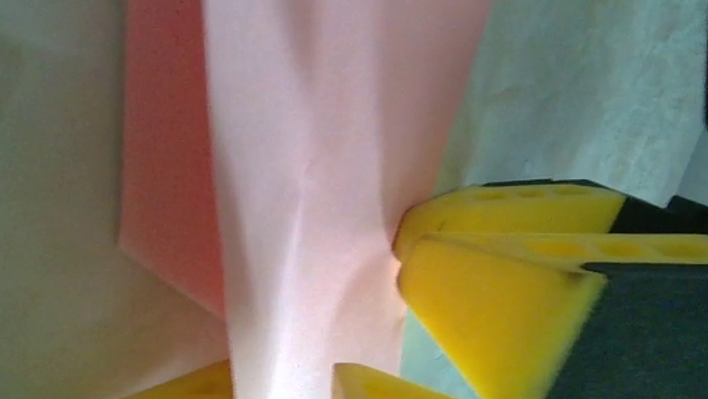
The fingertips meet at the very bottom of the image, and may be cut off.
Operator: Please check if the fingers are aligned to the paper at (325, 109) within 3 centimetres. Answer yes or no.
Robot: no
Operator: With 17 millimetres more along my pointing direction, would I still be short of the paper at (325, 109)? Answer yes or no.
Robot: yes
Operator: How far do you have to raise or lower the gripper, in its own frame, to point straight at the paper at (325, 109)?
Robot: 4.1 centimetres up
